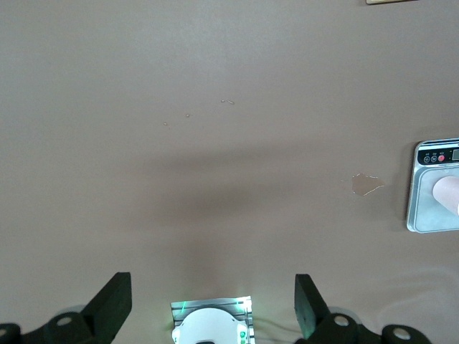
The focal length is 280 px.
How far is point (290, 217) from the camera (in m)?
0.61
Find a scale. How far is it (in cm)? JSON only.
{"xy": [434, 193], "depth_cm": 55.3}
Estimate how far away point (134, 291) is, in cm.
65.7
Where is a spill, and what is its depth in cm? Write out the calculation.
Position in the image: (366, 184)
Edges: (352, 189), (376, 177)
Size in the image = sqrt((376 - 352)^2 + (189 - 177)^2) = 27 px
Actual size: about 5.6 cm
Distance from the camera = focal length * actual size / size in the image = 280 * 5.6 / 27 = 58.1 cm
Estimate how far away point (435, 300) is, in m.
0.69
